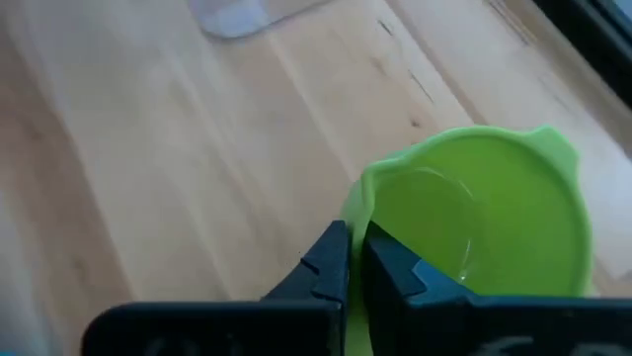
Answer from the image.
The distance between the lens and the point at (9,295) is 6.5 inches.
Of the two, the point at (292,236) and the green cup near (484,218), the farther is the point at (292,236).
From the viewpoint of this photo, the point at (389,110) is 8.0 inches away.
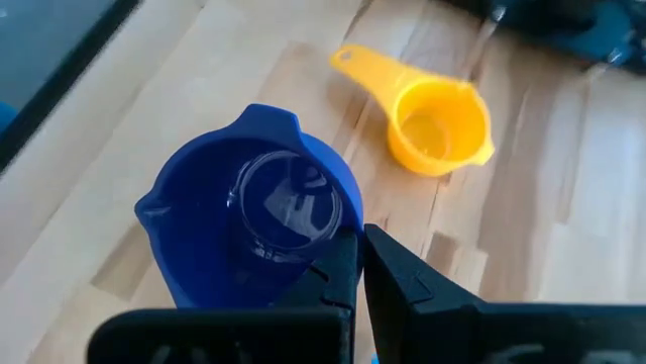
The distance between the lens and the yellow cup near (435,123) is 10.7 inches.
Of the two, the point at (535,123) and the point at (281,185), the farther is the point at (535,123).
From the viewpoint of this photo, the purple cup near (252,228) is 5.4 inches away.
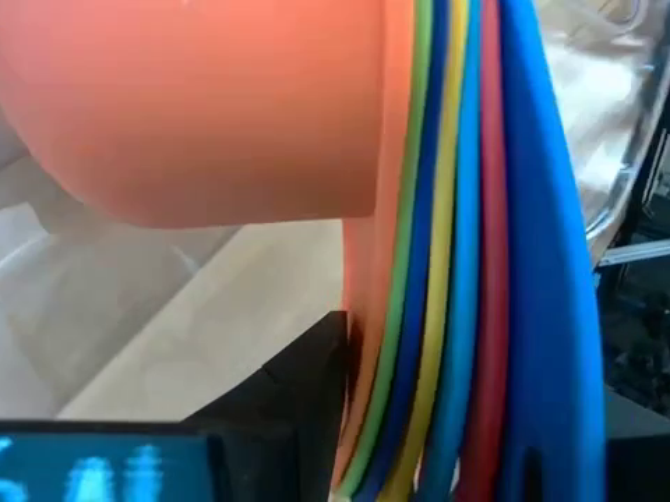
The distance between the lens and the nested measuring cups near (447,239) is 2.7 inches.
Of the two, the point at (45,432) and the point at (247,293), the farther is the point at (247,293).
From the viewpoint of this photo, the point at (546,333) is 2.4 inches away.
